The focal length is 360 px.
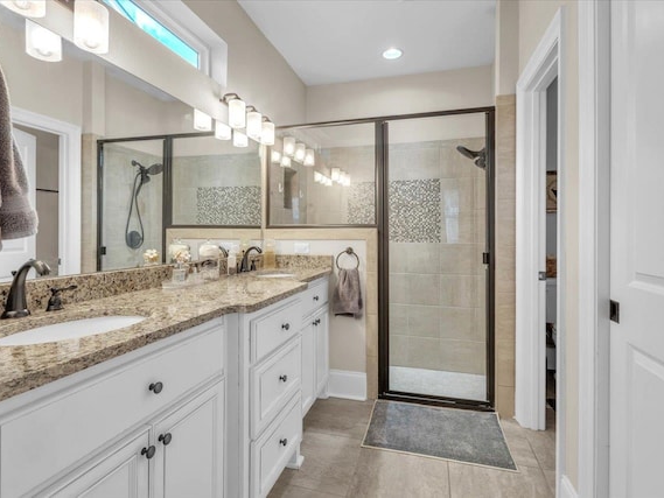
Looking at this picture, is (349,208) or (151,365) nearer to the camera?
(151,365)

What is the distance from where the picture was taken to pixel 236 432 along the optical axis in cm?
128

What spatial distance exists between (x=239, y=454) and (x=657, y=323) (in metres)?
1.32

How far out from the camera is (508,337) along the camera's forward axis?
7.56ft

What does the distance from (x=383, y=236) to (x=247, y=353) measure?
1549 mm

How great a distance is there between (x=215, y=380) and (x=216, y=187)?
1358mm

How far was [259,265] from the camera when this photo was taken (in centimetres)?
269

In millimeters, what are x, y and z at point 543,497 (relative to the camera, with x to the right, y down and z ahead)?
(921, 1084, 1594)

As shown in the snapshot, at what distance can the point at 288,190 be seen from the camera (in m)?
2.91

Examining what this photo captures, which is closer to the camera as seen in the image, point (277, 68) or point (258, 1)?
point (258, 1)

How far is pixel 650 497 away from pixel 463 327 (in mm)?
1611

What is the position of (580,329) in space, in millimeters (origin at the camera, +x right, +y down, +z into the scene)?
(874, 283, 1286)

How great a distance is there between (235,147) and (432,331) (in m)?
1.89

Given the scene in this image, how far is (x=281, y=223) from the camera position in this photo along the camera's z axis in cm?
286

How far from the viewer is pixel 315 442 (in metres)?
2.02

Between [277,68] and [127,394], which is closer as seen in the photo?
[127,394]

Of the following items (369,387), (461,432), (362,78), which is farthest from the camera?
(362,78)

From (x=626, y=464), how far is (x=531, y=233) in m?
1.29

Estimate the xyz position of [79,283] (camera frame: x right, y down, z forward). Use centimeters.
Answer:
(-92, 13, 133)

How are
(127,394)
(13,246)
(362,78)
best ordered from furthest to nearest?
(362,78) → (13,246) → (127,394)

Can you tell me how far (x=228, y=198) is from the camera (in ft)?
7.73

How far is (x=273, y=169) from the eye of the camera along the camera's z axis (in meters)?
2.87

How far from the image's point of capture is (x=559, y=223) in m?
1.54
